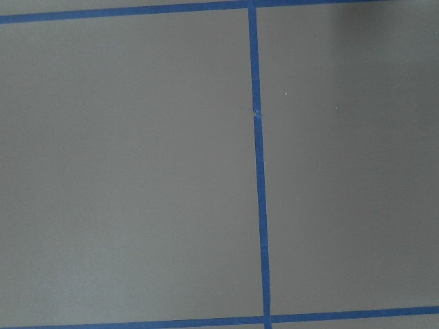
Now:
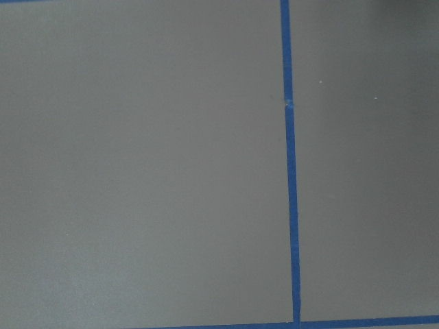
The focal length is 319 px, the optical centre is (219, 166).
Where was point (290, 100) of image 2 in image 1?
[258, 111]
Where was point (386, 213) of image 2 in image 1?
[348, 214]
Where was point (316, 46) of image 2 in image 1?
[281, 62]
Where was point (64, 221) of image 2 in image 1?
[51, 224]
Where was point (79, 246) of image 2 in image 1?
[65, 247]
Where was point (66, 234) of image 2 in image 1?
[54, 235]
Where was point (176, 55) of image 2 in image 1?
[153, 71]
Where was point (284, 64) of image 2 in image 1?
[252, 78]
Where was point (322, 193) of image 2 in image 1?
[289, 196]
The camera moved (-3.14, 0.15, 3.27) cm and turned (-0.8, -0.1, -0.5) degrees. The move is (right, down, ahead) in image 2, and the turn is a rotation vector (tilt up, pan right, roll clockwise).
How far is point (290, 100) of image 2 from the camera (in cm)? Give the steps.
Match in image 1: (258, 111)
Lens distortion: small
Without the rotation = (258, 111) rotated by (0.8, 0.1, 0.5) degrees = (259, 107)
Disparity in x = 259 - 290 = -31 px
Pixels from centre = 259 - 219 = 40 px
Depth = (focal length × move right - pixels from centre × move ahead) / disparity = (319 × (-3.14) - 40 × 3.27) / (-31) = (-1001.66 - 130.8) / (-31) = -1132.46 / (-31) = 36.5 cm
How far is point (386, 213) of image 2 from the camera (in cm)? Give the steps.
Match in image 1: (348, 214)
Lens distortion: small
Without the rotation = (348, 214) rotated by (0.8, 0.1, 0.5) degrees = (348, 211)
Disparity in x = 348 - 386 = -38 px
Pixels from centre = 348 - 219 = 129 px
Depth = (focal length × move right - pixels from centre × move ahead) / disparity = (319 × (-3.14) - 129 × 3.27) / (-38) = (-1001.66 - 421.83) / (-38) = -1423.49 / (-38) = 37.5 cm
